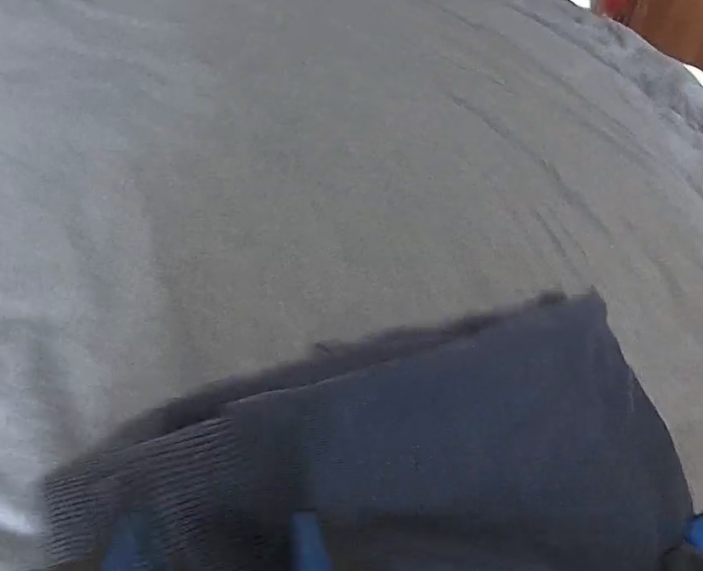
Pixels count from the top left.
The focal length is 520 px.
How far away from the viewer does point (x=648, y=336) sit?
The distance from the camera to point (x=648, y=336) is 13.8 inches.
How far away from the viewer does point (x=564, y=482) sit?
The distance from the camera to point (x=564, y=482) is 6.7 inches.
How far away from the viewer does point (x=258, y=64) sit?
The distance from the camera to point (x=258, y=64) is 20.7 inches.
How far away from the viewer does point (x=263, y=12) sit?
The distance from the camera to point (x=263, y=12) is 26.4 inches.
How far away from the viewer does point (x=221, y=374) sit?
The distance from the camera to point (x=221, y=374) is 10.1 inches.
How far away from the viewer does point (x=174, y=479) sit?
The distance from the camera to point (x=174, y=479) is 4.3 inches.
